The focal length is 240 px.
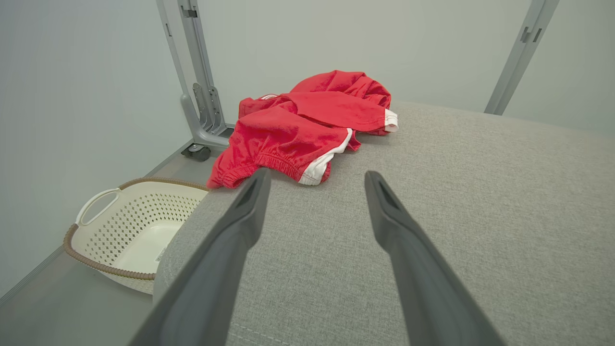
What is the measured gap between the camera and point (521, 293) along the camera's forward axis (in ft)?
0.601

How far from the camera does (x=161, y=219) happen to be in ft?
2.127

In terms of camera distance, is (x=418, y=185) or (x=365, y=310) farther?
(x=418, y=185)

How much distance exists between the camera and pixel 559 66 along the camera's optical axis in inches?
23.30

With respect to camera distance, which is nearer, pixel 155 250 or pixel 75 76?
pixel 75 76

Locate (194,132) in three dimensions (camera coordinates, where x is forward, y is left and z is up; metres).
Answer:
(0.845, 0.406, 0.120)

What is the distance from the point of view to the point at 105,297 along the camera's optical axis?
0.509 metres

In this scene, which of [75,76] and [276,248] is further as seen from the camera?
[75,76]

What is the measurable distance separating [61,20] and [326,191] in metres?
0.620

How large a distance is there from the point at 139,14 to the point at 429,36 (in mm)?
771

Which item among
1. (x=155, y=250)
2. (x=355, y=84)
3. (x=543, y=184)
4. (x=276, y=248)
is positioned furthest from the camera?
(x=155, y=250)

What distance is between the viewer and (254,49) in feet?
2.489

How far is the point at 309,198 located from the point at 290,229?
0.045 meters

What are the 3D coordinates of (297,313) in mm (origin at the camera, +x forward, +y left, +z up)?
(183, 8, -117)

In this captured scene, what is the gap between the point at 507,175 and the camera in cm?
28.1

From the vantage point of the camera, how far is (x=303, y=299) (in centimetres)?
19.0

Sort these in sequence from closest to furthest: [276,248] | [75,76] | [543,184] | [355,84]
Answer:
1. [276,248]
2. [543,184]
3. [355,84]
4. [75,76]

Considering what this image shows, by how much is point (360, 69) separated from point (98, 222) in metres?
0.794

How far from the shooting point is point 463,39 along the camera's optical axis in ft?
2.008

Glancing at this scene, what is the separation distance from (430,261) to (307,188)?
0.216 metres

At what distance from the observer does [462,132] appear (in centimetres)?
36.4

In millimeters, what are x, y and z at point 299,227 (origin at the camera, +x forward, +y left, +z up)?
(236, 7, -62)

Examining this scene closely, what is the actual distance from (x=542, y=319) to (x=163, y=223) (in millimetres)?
758
